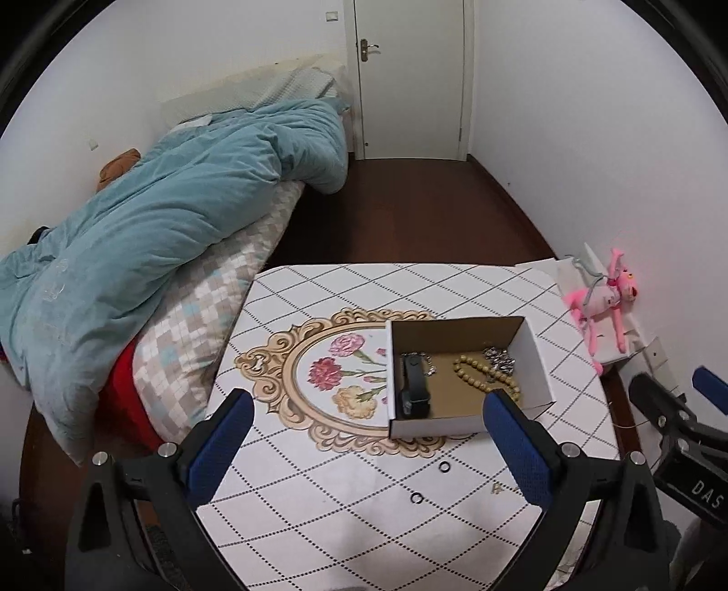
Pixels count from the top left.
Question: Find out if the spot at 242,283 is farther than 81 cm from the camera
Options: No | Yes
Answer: No

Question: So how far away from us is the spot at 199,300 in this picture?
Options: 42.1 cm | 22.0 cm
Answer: 42.1 cm

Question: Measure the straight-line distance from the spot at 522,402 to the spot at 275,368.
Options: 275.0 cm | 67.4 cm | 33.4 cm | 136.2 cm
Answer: 33.4 cm

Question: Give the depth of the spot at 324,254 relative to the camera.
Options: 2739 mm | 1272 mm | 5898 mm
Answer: 1272 mm

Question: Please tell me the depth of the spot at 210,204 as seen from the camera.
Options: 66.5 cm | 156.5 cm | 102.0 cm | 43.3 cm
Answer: 43.3 cm

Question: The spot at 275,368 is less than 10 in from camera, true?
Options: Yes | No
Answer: No

